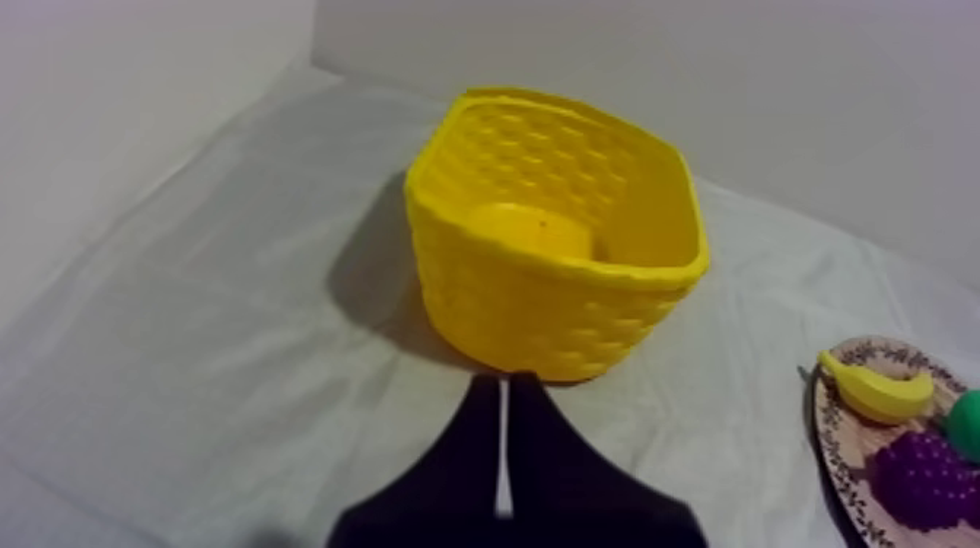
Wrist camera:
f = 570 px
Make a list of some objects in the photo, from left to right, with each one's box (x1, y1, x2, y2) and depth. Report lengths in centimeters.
- yellow plastic basket: [405, 89, 709, 380]; 50.8 cm
- patterned plate: [812, 337, 980, 548]; 36.9 cm
- yellow toy banana: [820, 351, 933, 426]; 38.2 cm
- purple toy grapes: [872, 431, 980, 531]; 30.5 cm

